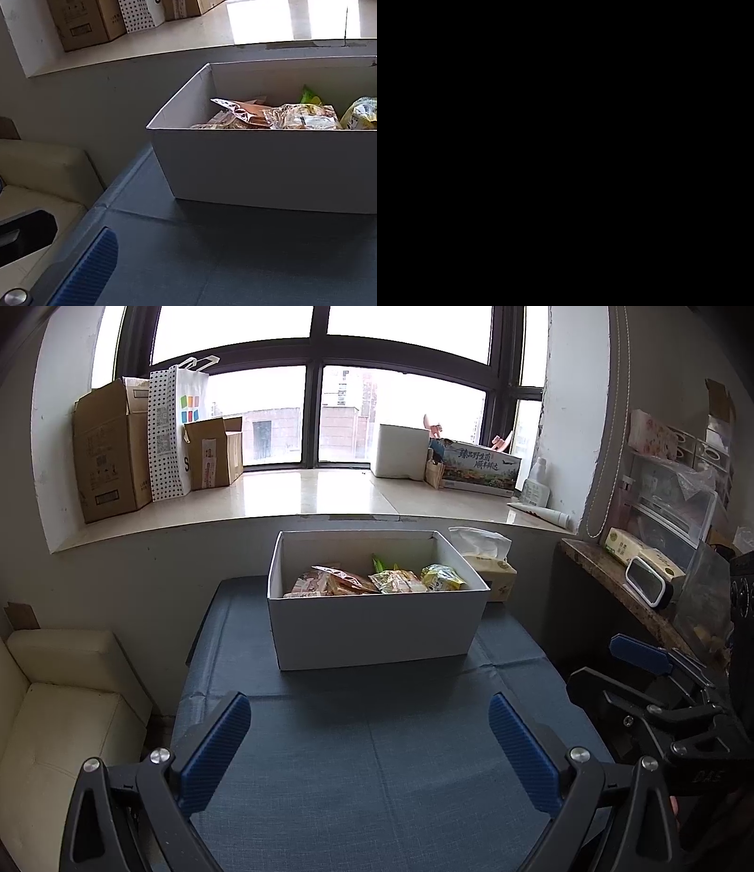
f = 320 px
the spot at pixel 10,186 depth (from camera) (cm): 123.3
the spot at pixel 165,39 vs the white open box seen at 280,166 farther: spot at pixel 165,39
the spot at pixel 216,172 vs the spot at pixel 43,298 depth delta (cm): 32.1
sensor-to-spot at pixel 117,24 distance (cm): 93.3
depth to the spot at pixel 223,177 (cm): 39.7
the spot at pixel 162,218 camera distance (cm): 44.1
